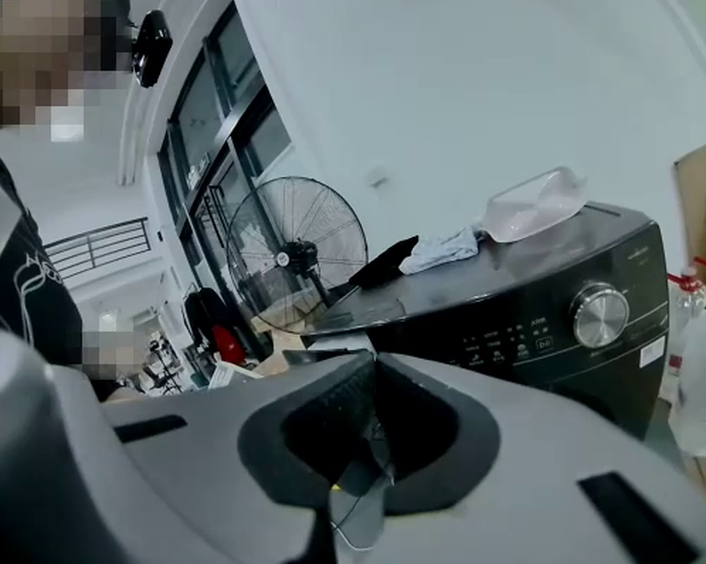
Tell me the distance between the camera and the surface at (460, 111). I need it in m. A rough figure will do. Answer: 0.69
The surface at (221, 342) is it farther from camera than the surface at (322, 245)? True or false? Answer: True
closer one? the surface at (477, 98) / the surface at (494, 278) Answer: surface at (494, 278)
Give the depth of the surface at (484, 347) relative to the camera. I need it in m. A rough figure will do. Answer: 0.23
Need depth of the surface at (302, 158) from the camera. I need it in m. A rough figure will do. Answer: 1.21
